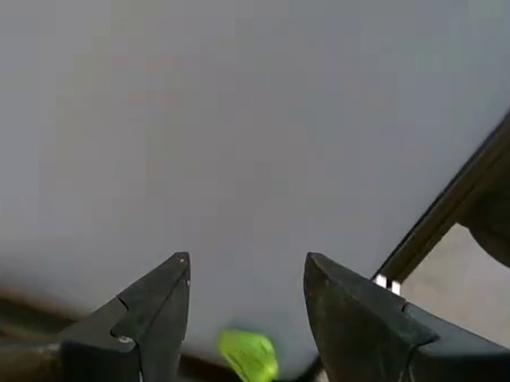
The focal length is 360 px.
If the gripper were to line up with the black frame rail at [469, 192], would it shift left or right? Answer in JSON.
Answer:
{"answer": "right"}
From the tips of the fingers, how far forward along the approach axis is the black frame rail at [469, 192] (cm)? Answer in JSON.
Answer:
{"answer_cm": 10.0}
